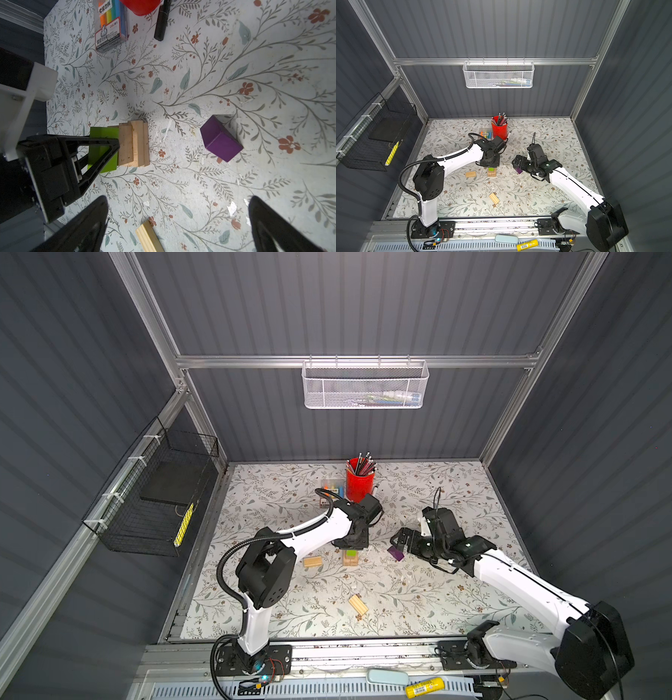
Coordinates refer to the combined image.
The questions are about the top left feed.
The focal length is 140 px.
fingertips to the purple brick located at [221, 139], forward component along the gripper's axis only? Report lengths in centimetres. 8.2
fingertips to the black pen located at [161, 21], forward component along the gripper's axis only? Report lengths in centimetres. 21.7
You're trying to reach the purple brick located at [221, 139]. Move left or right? right
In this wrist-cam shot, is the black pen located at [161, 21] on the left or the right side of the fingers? left
